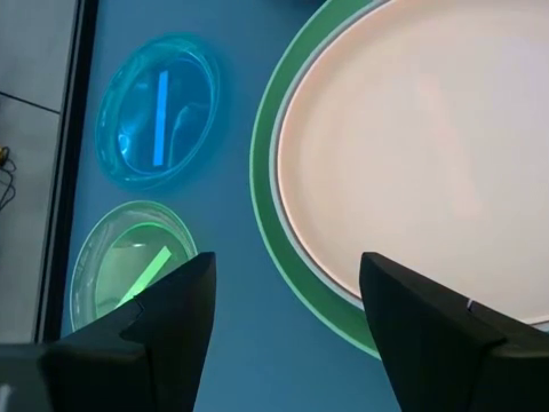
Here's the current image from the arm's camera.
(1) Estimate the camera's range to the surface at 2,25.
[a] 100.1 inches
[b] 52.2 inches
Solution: [a] 100.1 inches
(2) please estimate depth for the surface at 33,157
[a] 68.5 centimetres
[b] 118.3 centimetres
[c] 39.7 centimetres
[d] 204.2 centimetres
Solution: [d] 204.2 centimetres
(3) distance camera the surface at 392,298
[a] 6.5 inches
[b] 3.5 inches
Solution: [b] 3.5 inches
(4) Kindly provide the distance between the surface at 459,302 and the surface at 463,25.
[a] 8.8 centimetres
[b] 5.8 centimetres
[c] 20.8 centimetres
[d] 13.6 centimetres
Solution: [c] 20.8 centimetres
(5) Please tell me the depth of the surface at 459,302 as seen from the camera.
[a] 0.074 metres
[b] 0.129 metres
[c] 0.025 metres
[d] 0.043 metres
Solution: [a] 0.074 metres
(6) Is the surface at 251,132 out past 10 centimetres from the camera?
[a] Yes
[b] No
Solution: [a] Yes
